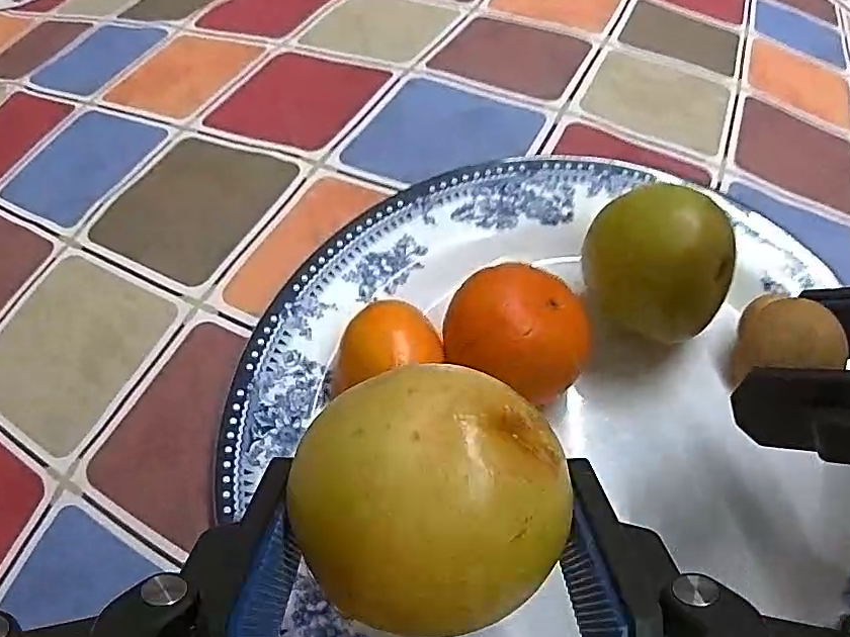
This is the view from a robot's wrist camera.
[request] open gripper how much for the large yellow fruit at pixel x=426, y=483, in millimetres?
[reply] I'd put it at 42 millimetres.
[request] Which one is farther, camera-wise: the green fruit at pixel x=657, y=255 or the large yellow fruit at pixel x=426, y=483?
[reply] Farther: the green fruit
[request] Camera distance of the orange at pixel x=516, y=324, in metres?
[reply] Depth: 0.159 metres.
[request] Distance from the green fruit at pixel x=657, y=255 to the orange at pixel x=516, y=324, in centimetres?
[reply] About 4.5 centimetres.
